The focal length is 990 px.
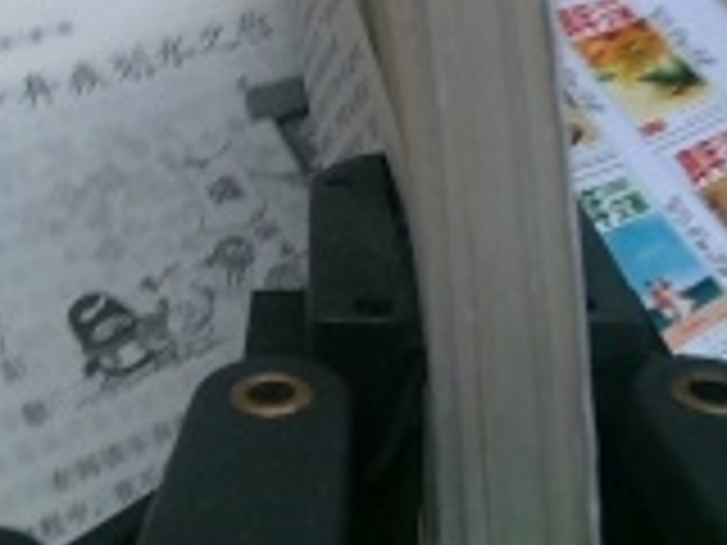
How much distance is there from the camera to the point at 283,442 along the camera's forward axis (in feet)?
0.22

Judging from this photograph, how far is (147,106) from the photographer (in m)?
0.16

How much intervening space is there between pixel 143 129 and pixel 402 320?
96 millimetres

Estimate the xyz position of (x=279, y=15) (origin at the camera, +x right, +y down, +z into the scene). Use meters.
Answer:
(-0.016, -0.047, 0.178)

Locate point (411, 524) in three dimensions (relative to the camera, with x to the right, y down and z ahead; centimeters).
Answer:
(0.4, 2.0, 8.1)

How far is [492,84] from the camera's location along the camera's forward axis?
0.07 metres

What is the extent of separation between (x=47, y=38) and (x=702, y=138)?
4.64 inches

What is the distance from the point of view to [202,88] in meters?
0.17

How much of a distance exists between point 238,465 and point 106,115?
10.7 cm

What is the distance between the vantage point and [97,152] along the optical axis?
6.14 inches

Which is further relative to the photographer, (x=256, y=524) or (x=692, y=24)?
(x=692, y=24)

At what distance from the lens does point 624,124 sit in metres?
0.18

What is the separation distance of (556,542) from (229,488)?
0.081 feet

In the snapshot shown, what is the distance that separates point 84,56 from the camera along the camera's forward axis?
164 millimetres

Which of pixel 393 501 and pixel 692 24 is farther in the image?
pixel 692 24

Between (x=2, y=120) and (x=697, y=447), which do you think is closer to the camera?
(x=697, y=447)

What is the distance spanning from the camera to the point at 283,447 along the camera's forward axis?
68mm

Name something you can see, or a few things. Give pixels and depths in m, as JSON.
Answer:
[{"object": "open white page", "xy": [47, 252], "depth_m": 0.146}]
